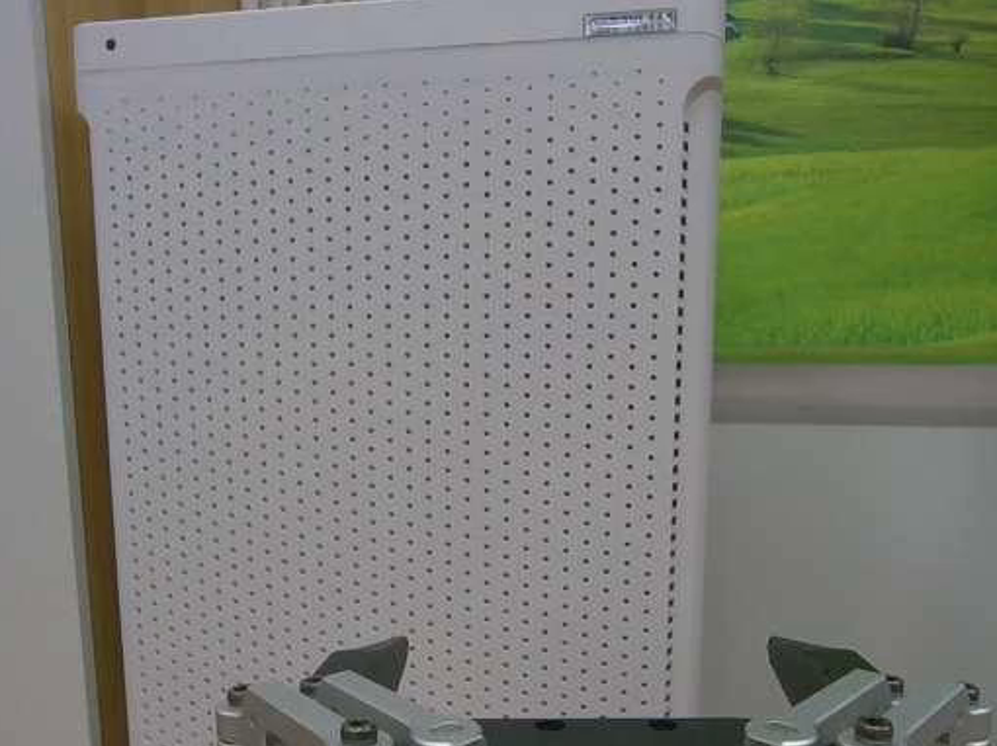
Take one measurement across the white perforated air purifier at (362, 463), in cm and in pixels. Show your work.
Physical size: about 53.6 cm
Edges: (113, 483), (704, 436)
Size in pixels = sqrt((704 - 113)^2 + (483 - 436)^2) = 593 px
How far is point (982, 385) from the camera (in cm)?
104.3
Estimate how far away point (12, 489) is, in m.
0.760
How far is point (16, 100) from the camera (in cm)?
70.3
